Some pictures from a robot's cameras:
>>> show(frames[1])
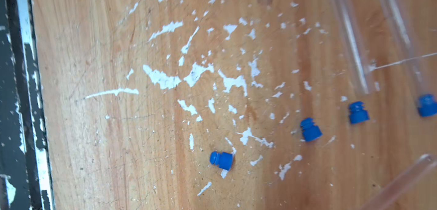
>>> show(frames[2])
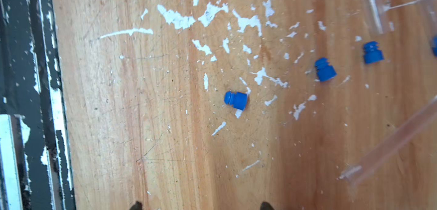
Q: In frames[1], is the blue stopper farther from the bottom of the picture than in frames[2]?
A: no
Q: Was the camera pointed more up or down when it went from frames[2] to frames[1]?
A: up
